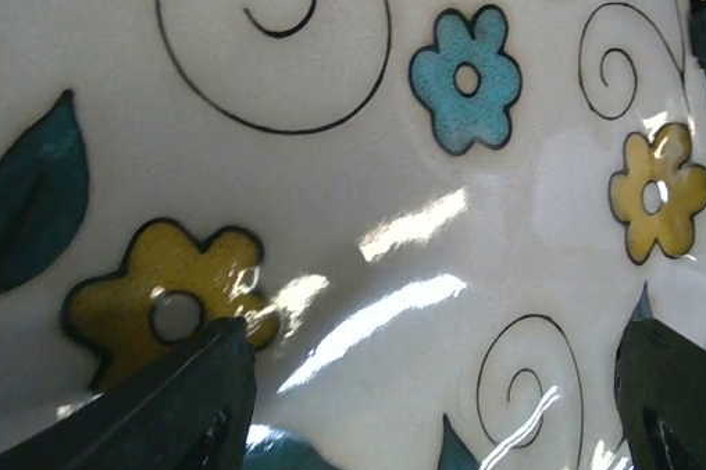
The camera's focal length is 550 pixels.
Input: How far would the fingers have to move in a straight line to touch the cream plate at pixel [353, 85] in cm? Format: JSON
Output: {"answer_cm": 5.5}
